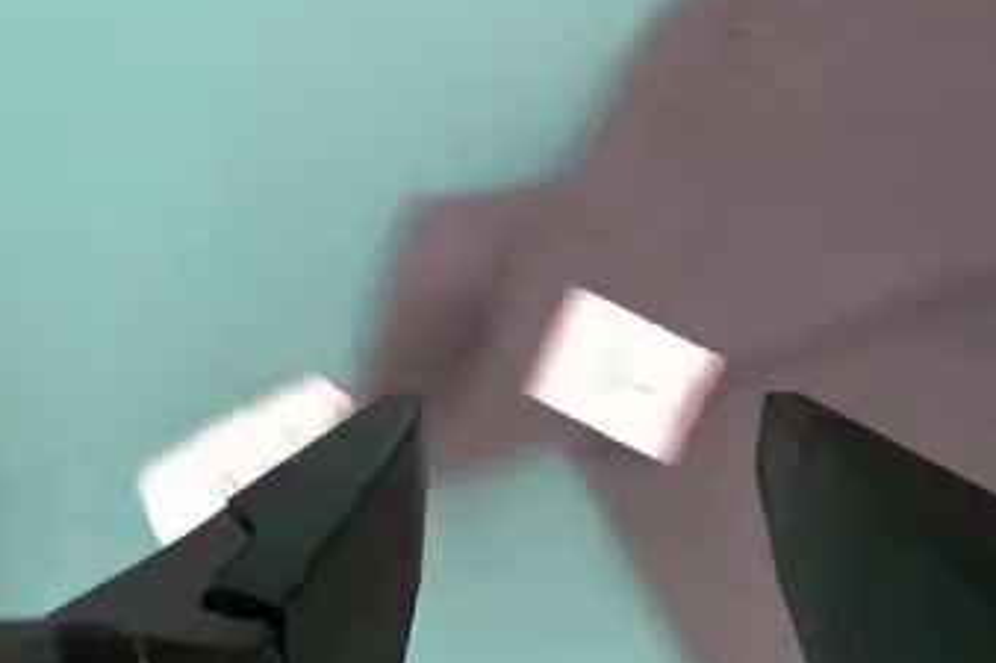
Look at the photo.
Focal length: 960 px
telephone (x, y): Not in view
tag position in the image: 626,366
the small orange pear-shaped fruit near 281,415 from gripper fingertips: No small orange pear-shaped fruit in this image
